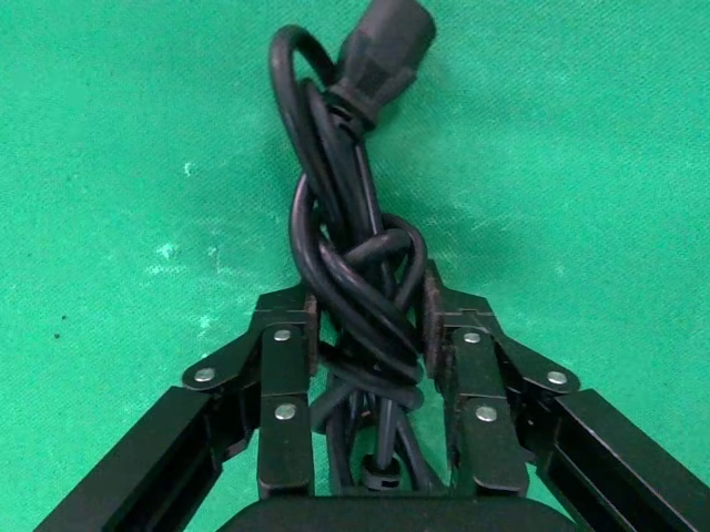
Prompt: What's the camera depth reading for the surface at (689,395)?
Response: 7.6 in.

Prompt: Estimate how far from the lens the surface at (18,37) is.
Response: 6.0 in.

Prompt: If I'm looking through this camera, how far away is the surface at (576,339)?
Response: 7.4 in.

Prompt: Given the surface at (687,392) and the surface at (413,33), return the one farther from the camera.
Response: The surface at (687,392).

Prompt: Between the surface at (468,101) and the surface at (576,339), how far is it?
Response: 3.9 in.

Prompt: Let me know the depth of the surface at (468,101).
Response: 6.6 in.

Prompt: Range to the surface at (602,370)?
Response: 7.5 in.

